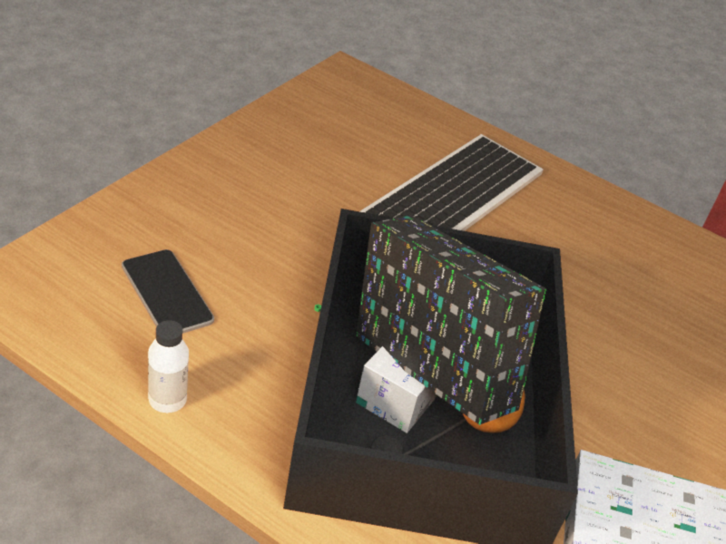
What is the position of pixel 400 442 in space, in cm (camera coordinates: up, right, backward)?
(-20.6, 4.6, -117.1)

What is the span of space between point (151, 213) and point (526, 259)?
0.547 meters

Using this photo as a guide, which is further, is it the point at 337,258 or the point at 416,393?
the point at 337,258

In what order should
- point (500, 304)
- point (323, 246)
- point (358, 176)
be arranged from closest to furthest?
point (500, 304) < point (323, 246) < point (358, 176)

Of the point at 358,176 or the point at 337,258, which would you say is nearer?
the point at 337,258

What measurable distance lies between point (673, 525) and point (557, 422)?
0.557 ft

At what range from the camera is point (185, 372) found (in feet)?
3.699

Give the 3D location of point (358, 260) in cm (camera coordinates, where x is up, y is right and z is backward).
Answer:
(1.6, -0.6, -134.5)

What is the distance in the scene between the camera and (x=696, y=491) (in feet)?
3.692

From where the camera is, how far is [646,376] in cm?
132.1

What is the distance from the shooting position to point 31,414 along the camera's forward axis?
228.0 cm

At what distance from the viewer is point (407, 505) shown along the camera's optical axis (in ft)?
3.450

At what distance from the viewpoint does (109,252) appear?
134.5 cm

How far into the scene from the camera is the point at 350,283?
1.367 m

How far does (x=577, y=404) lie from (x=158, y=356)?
54.3 cm

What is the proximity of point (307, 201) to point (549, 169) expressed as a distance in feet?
1.453

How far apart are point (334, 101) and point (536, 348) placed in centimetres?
65.3

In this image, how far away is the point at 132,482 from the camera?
218.3 centimetres

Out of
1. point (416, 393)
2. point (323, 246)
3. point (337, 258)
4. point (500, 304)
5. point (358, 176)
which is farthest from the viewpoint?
point (358, 176)

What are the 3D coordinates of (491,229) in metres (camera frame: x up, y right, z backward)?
(0.066, 0.200, -1.510)

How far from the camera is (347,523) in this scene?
1079 mm

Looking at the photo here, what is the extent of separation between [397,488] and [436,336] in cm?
17.9
